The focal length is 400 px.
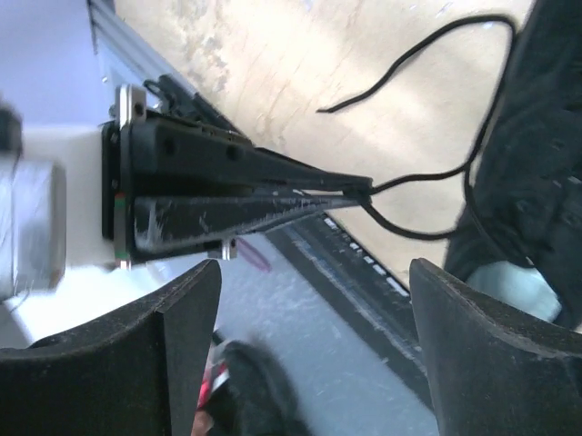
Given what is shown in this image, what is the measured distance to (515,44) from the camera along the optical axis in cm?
22.3

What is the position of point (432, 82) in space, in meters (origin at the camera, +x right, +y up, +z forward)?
(0.100, 0.096, 0.272)

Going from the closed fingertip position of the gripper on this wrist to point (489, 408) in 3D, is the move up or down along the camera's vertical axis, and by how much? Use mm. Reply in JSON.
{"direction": "down", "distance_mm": 21}

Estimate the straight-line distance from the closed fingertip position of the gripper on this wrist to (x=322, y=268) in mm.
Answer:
315

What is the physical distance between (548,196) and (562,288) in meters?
0.042

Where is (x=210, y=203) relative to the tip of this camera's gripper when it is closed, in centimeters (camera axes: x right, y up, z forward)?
(-4.5, 2.4, 3.5)

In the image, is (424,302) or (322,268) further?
(322,268)

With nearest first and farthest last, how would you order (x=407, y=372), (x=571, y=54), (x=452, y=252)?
(x=571, y=54), (x=452, y=252), (x=407, y=372)

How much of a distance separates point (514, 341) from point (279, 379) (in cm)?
69.2

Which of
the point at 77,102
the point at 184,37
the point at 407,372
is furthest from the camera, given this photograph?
the point at 77,102

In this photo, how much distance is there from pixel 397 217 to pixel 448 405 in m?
0.260

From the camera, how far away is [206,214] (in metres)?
0.184

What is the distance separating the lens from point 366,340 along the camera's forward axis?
1.495 ft

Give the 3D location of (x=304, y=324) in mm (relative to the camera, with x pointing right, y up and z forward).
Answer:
(19, -150, 551)

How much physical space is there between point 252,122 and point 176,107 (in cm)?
13.4

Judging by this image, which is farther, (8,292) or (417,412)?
(417,412)

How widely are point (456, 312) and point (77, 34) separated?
71.8 centimetres

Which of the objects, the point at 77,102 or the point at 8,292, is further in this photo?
the point at 77,102

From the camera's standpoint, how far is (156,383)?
0.092 meters

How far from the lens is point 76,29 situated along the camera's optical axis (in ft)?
2.049

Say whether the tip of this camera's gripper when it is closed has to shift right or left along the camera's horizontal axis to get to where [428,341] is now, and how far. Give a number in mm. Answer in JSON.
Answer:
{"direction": "right", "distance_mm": 34}

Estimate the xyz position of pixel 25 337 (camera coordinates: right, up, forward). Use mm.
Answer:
(-802, -364, 1238)

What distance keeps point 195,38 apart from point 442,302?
446 mm

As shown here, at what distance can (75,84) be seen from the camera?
0.681 m

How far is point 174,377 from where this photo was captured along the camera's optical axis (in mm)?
101

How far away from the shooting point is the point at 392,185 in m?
0.336

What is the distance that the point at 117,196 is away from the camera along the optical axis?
0.558 feet
